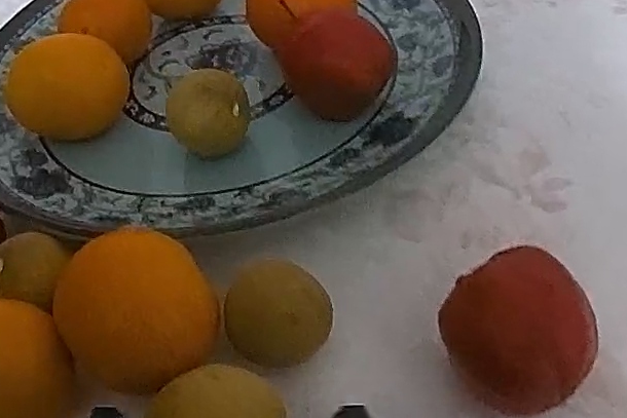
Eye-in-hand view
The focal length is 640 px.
Would panning the wrist camera slightly right bring the blue patterned plate at pixel (131, 177) nearer the image centre?
Answer:
No
If you cut the picture in two and binned the half with the brown-green round fruit at pixel (206, 107), which half, right or left, did you bin?
Answer:
Left
If this photo were placed immediately to the left of another photo, would the blue patterned plate at pixel (131, 177) be closer to the join than to this photo's outer edge?
Answer:
No
